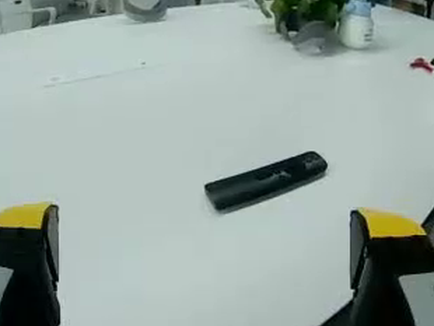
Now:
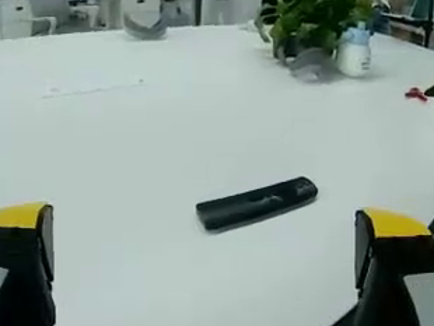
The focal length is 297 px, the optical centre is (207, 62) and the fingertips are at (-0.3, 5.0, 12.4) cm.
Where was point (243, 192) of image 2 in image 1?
[251, 170]
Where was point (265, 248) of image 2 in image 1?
[274, 227]
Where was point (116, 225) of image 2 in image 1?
[122, 213]
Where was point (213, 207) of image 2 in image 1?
[221, 187]
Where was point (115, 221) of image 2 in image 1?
[121, 209]
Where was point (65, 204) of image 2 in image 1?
[69, 196]
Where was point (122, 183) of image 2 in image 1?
[127, 169]
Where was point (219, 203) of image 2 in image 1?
[227, 182]
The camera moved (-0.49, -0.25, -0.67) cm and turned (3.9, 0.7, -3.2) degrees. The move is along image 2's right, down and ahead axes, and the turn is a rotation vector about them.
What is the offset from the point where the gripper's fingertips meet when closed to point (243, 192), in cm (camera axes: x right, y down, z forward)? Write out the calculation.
Match in image 1: (251, 170)
Lens distortion: too large to triangulate
Depth by eye ~ 32.3 cm
Right of the camera ~ 4.2 cm
Down from the camera ~ 15.3 cm
Offset = (right, down, depth) - fingertips = (4.2, 15.3, 32.3) - (-0.3, 5.0, 12.4) = (4.5, 10.3, 19.9) cm
Between the fingers? no
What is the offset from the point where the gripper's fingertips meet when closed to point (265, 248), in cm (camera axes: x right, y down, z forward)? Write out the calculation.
Match in image 1: (274, 227)
Lens distortion: too large to triangulate
Depth by eye ~ 26.0 cm
Right of the camera ~ 6.0 cm
Down from the camera ~ 19.3 cm
Offset = (right, down, depth) - fingertips = (6.0, 19.3, 26.0) - (-0.3, 5.0, 12.4) = (6.3, 14.3, 13.6) cm
Between the fingers? no
